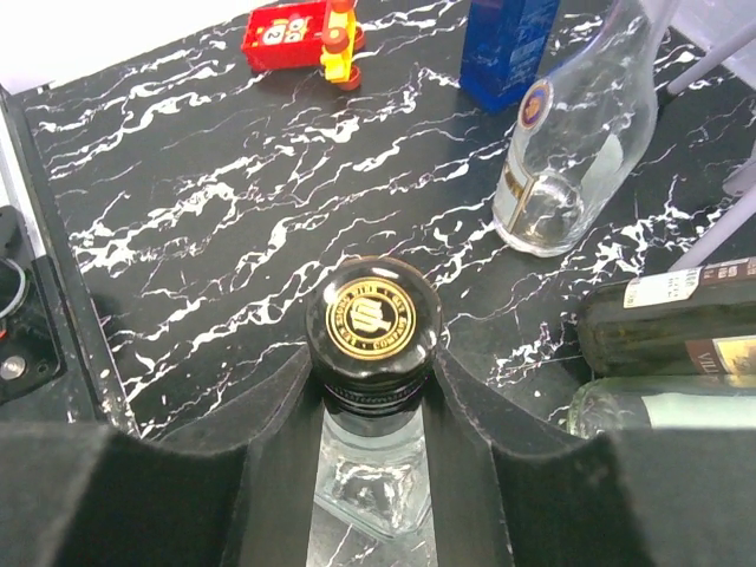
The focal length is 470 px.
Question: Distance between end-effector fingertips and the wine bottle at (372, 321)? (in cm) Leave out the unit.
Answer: 3.2

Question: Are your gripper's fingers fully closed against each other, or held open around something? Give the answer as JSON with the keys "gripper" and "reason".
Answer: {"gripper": "partly open", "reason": "The fingers are kept apart by the dark-capped bottle between them."}

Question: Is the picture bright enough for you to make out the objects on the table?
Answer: Yes, it's well lit.

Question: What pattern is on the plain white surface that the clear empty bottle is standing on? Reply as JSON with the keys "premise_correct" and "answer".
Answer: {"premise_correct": false, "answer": "The surface isn't plain white; it is black or dark grey with white marble-like veins."}

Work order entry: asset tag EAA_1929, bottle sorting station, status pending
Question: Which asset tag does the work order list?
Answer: EAA_1929

